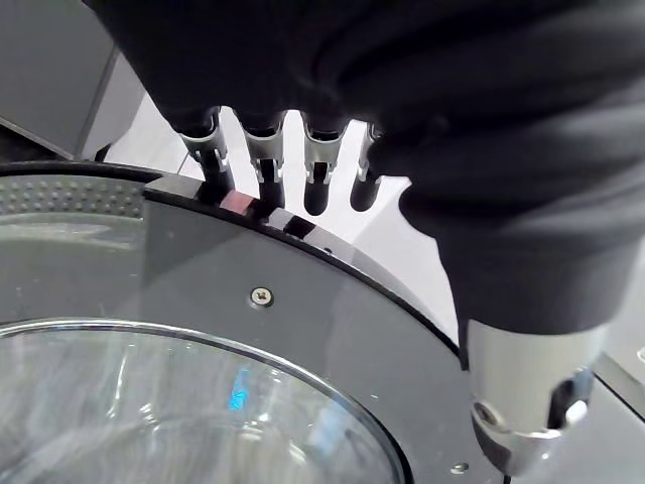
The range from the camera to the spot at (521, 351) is 2.5 inches.
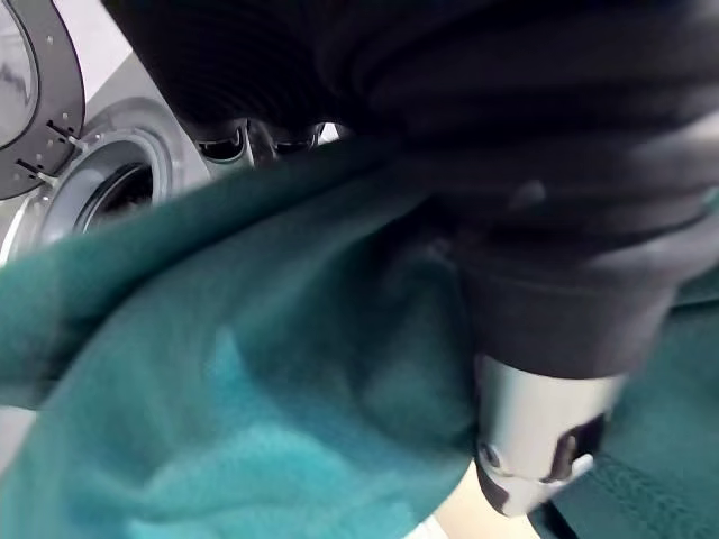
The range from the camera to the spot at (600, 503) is 4.6 inches.
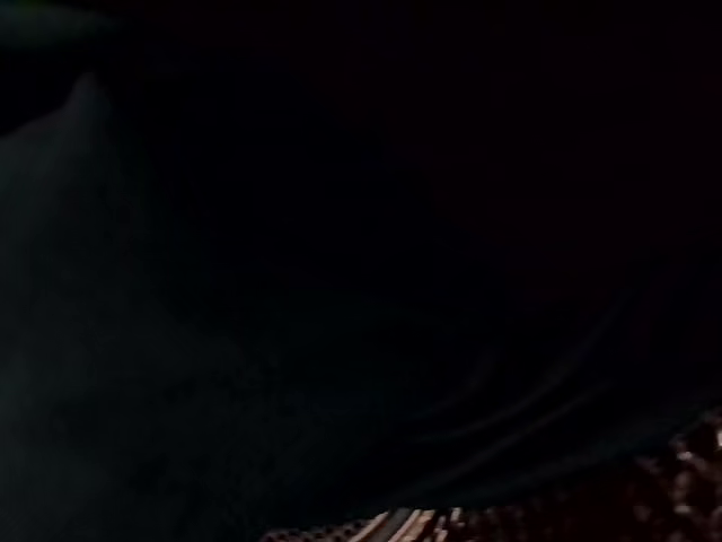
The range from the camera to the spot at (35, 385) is 2.5 inches.
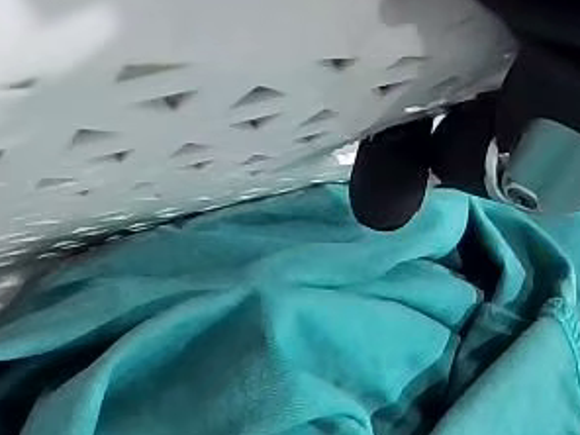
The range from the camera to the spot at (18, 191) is 3.8 inches.
